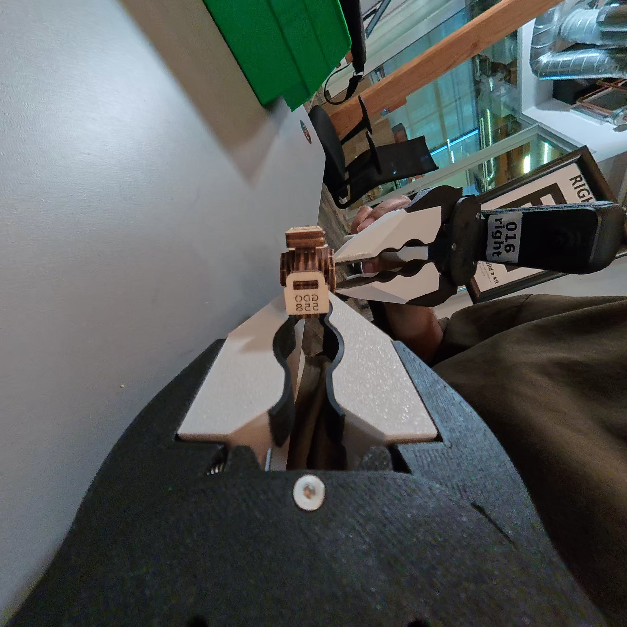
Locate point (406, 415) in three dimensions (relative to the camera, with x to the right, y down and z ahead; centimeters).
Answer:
(2.4, 2.7, 6.9)

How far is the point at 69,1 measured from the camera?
11.6cm

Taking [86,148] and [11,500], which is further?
[86,148]

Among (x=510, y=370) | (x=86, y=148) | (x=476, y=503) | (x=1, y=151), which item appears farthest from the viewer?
(x=510, y=370)

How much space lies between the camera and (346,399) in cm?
7.3

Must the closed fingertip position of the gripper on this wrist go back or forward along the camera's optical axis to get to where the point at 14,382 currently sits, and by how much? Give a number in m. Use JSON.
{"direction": "back", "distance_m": 0.082}

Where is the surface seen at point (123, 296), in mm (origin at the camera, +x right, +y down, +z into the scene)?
(-73, -7, 101)

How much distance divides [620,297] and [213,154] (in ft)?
1.360

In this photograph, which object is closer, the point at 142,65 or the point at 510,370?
the point at 142,65

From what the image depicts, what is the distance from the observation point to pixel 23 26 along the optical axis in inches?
3.80

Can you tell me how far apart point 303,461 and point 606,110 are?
13.233 ft

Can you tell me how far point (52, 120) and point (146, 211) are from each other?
39 mm

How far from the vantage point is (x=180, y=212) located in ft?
0.455

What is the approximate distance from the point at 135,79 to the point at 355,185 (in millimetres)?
1773

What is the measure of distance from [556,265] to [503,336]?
0.132m

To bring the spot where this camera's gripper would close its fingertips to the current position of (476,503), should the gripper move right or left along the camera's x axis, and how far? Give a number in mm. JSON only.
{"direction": "right", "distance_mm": 32}

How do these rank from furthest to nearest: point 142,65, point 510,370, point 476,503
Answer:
point 510,370 > point 142,65 > point 476,503

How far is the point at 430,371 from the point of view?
0.082m

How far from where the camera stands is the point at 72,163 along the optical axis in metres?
0.099

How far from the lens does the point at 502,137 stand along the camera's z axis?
3914 millimetres

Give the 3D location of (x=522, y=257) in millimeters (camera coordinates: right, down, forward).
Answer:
(163, -44, 206)

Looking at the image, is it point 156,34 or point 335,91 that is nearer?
point 156,34

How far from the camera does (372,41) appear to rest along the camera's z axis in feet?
14.582

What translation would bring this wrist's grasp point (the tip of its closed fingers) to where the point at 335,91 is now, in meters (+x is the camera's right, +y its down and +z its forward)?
(0.332, -3.380, 3.872)

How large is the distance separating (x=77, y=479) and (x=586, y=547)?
0.250 meters

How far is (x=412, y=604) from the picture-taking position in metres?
0.038

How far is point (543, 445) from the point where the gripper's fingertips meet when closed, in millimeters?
200
